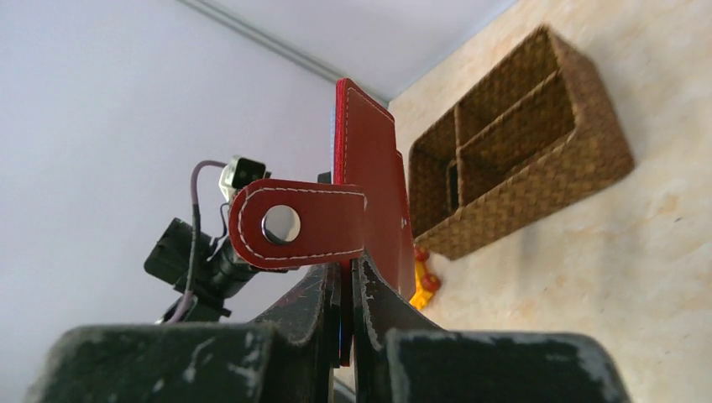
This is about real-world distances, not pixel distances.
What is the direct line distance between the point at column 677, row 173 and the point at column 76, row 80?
101.0 cm
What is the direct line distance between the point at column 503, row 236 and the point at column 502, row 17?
44.4 cm
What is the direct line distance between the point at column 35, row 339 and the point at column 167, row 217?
31.5 cm
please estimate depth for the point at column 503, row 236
44.7 cm
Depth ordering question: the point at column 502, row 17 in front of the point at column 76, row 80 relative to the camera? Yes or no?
yes
